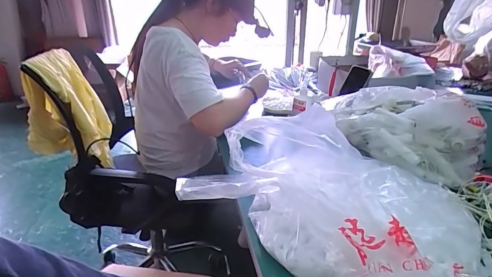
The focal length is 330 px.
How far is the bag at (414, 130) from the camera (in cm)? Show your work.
Edges: (321, 102), (480, 154)
Real span: about 33.8 cm
Span in pixels = sqrt((480 - 321)^2 + (154 - 102)^2) = 167 px
Depth = focal length * real span / span in pixels = 330 * 33.8 / 167 = 66.8 cm
